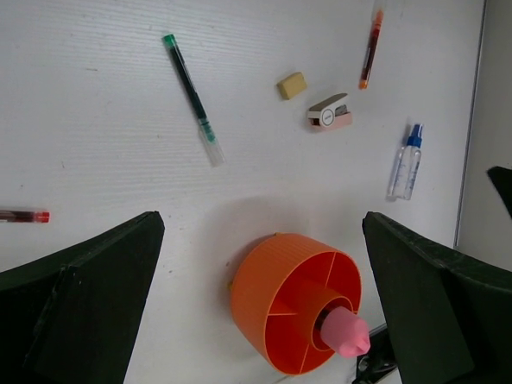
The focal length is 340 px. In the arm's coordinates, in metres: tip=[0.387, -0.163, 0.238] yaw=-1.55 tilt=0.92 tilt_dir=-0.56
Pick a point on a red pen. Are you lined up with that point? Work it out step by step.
Red pen: pixel (6, 216)
Spot straight below the gripper: (136, 168)
Error right in the image ~ -0.105 m
Error up in the image ~ -0.031 m
Image right, in the arm's axes = (cos(yaw), sin(yaw)) = (cos(-1.55), sin(-1.55)) = (0.021, -1.000)
Image up, in the arm's axes = (-sin(yaw), cos(yaw)) = (1.000, 0.021)
Move = error right * image right + error up * image up = -0.105 * (0.021, -1.000) + (-0.031) * (1.000, 0.021) = (-0.033, 0.104) m
Goal = tip + move = (0.387, -0.163) + (-0.033, 0.104) = (0.354, -0.059) m
Distance to move = sqrt((-0.033)**2 + 0.104**2) = 0.109 m
Lined up (within 0.02 m)? 0.109 >= 0.02, so no
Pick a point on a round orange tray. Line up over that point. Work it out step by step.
Round orange tray: pixel (297, 288)
Spot straight below the gripper: (136, 168)
Error right in the image ~ 0.141 m
Error up in the image ~ -0.137 m
Image right, in the arm's axes = (cos(yaw), sin(yaw)) = (cos(-1.55), sin(-1.55)) = (0.021, -1.000)
Image up, in the arm's axes = (-sin(yaw), cos(yaw)) = (1.000, 0.021)
Move = error right * image right + error up * image up = 0.141 * (0.021, -1.000) + (-0.137) * (1.000, 0.021) = (-0.134, -0.144) m
Goal = tip + move = (0.387, -0.163) + (-0.134, -0.144) = (0.253, -0.307) m
Distance to move = sqrt((-0.134)**2 + (-0.144)**2) = 0.197 m
Already lined up (within 0.02 m)? 0.197 >= 0.02, so no
